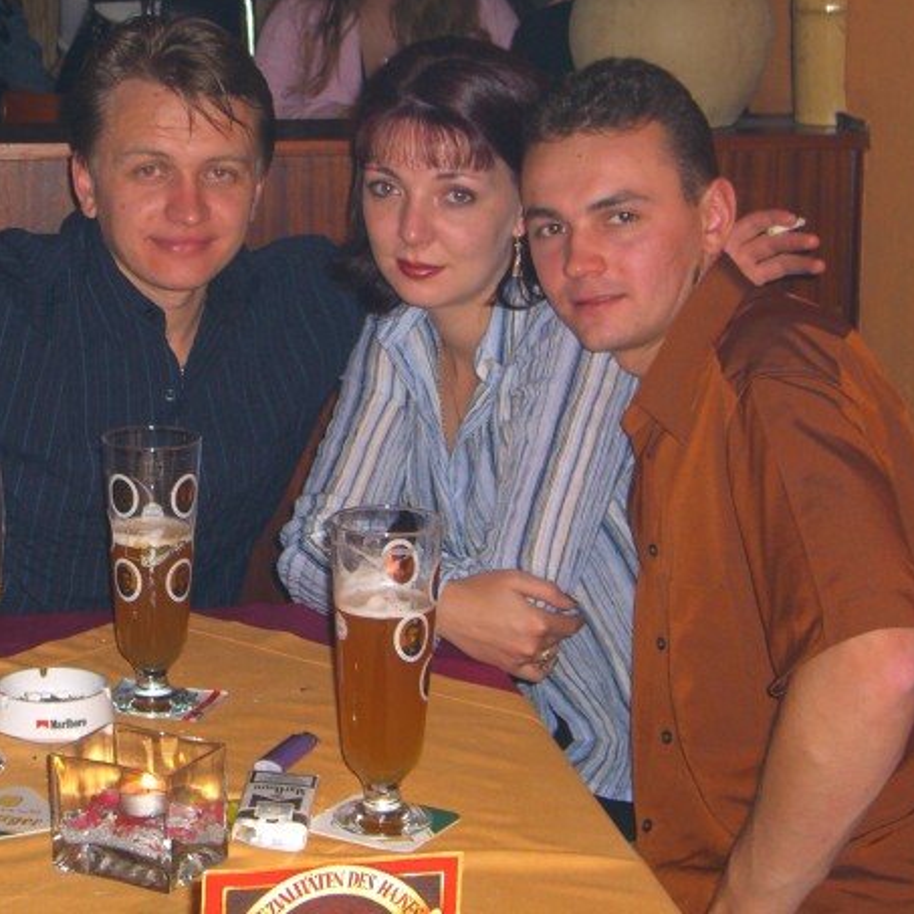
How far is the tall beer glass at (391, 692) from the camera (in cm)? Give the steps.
Opposite edges: (384, 506), (384, 838)
True size ≈ 24.8 cm
Apparent size = 838 − 506 = 332 px
Focal length ≈ 2660 px
Depth = focal length × true size / apparent size = 2660 × 24.8 / 332 = 198.7 cm
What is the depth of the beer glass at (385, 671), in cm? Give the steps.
Opposite edges: (383, 506), (383, 836)
True size ≈ 24.6 cm
Apparent size = 836 − 506 = 330 px
Depth = focal length × true size / apparent size = 2660 × 24.6 / 330 = 198.3 cm
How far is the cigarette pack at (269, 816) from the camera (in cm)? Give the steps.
Opposite edges: (282, 772), (269, 851)
True size ≈ 6.0 cm
Apparent size = √((282 − 269)² + (851 − 772)²) = 80 px
Depth = focal length × true size / apparent size = 2660 × 6.0 / 80 = 199.5 cm
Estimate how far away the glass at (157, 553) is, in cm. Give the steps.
Opposite edges: (150, 425), (150, 717)
True size ≈ 24.8 cm
Apparent size = 717 − 425 = 292 px
Depth = focal length × true size / apparent size = 2660 × 24.8 / 292 = 225.9 cm
